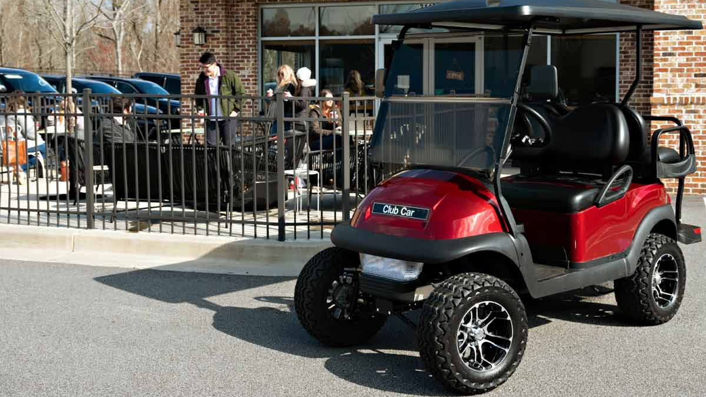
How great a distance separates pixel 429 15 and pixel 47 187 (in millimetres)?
5239

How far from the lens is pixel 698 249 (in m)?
8.77

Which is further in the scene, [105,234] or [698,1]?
[698,1]

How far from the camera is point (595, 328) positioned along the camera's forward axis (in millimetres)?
6051

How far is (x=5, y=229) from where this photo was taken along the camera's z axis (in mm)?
9066

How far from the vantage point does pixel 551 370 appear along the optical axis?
17.0ft

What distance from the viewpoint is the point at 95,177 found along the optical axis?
11048mm

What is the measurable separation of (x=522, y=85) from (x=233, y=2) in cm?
1196

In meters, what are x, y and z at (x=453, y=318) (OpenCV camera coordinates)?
(0.52, 0.62, 4.67)

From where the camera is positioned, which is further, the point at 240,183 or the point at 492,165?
the point at 240,183

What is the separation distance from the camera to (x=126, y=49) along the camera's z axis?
48497mm

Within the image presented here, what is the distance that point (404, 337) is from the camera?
19.3 feet

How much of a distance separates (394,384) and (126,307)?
100 inches

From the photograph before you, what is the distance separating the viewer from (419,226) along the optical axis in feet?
16.1

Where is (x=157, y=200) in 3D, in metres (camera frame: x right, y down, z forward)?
(-2.06, 0.02, 9.58)

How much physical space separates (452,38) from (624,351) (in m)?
2.18

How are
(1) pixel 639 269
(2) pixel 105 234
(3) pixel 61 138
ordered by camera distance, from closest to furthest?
1. (1) pixel 639 269
2. (2) pixel 105 234
3. (3) pixel 61 138

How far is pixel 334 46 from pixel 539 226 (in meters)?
11.4

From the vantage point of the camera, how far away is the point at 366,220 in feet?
16.9

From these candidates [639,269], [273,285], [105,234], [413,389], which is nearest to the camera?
[413,389]

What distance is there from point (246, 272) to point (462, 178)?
3276 millimetres

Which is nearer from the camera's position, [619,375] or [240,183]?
[619,375]

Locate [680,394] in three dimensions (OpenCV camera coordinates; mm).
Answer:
(1710, 1026, 4738)
